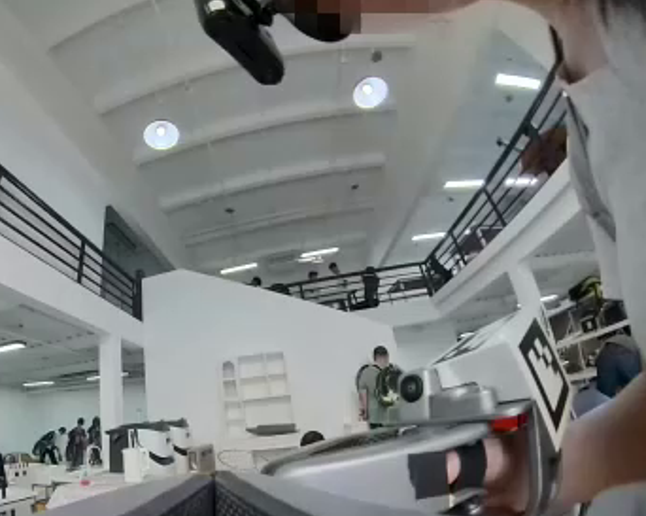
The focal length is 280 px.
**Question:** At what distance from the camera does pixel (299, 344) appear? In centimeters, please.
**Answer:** Pixel (299, 344) appears at a camera distance of 420.9 centimeters.

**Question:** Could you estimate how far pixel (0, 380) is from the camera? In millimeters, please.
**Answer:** The depth of pixel (0, 380) is 2995 millimeters.

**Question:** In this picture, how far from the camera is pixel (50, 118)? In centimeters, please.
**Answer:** The depth of pixel (50, 118) is 279.2 centimeters.

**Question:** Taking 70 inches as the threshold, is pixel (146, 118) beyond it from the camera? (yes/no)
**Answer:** yes

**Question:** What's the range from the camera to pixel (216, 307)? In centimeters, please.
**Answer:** The distance between the lens and pixel (216, 307) is 439.6 centimeters.

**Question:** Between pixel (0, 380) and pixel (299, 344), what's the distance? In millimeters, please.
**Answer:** As the crow flies, pixel (0, 380) to pixel (299, 344) is 6383 millimeters.

